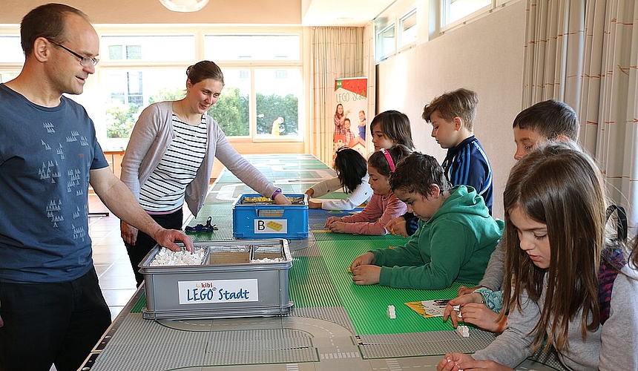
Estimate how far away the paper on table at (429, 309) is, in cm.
145.3
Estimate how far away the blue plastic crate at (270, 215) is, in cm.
217.4
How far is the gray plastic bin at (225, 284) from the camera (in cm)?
135.0
